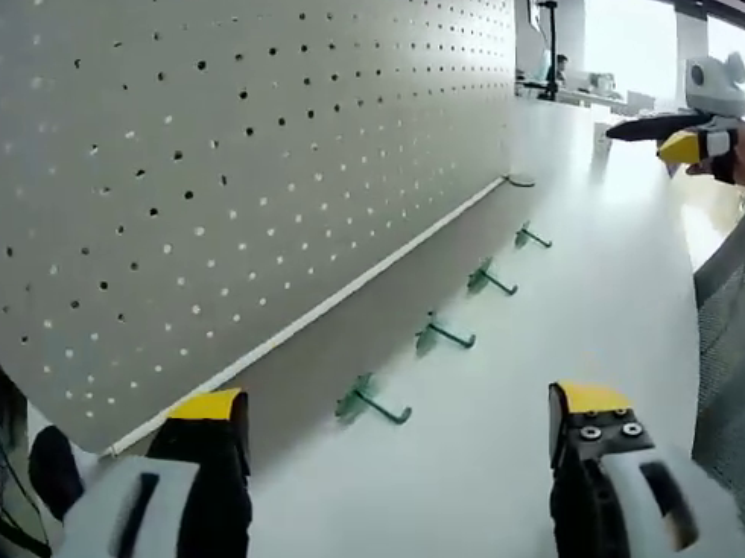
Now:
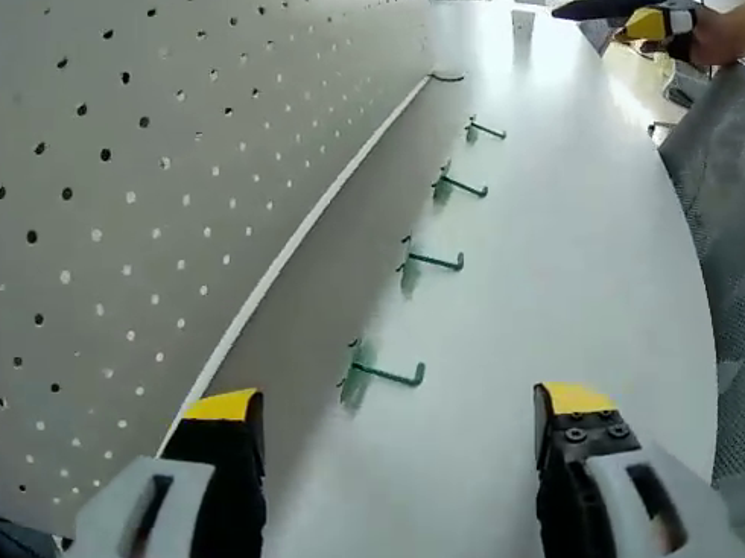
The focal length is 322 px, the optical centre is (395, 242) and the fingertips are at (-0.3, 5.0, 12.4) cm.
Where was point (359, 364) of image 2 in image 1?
[360, 393]
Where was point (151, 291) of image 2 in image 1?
[194, 302]
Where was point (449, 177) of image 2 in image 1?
[486, 272]
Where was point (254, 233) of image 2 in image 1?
[291, 288]
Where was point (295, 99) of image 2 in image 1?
[375, 178]
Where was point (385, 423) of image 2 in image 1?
[367, 445]
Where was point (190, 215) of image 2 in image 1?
[243, 257]
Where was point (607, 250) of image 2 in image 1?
[610, 358]
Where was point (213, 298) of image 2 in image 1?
[242, 327]
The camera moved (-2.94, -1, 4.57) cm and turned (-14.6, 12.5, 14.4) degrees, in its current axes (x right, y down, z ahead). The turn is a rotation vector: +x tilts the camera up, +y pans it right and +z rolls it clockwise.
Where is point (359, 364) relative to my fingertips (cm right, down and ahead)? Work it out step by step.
Match in image 1: (360, 393)
Lens distortion: too large to triangulate
Depth ≈ 18.2 cm
Right of the camera ≈ -2.2 cm
Down from the camera ≈ 7.3 cm
From the fingertips = (right, down, depth) - fingertips = (-2.2, 7.3, 18.2) - (-0.3, 5.0, 12.4) = (-1.9, 2.3, 5.8) cm
Between the fingers? no
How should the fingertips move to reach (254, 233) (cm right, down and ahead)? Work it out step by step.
Match in image 1: (291, 288)
Lens distortion: too large to triangulate
Depth ≈ 21.0 cm
Right of the camera ≈ -9.9 cm
Down from the camera ≈ -0.6 cm
From the fingertips = (right, down, depth) - fingertips = (-9.9, -0.6, 21.0) - (-0.3, 5.0, 12.4) = (-9.6, -5.6, 8.6) cm
Between the fingers? no
